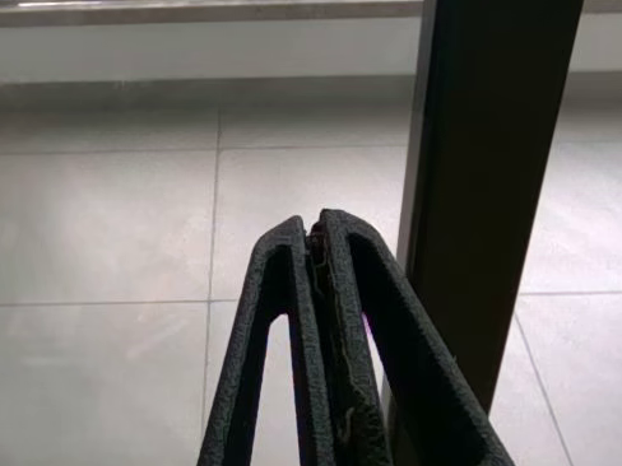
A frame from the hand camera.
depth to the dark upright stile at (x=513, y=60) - 55.9 centimeters
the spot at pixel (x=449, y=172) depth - 61.8 centimeters
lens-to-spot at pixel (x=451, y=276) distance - 67.9 centimeters
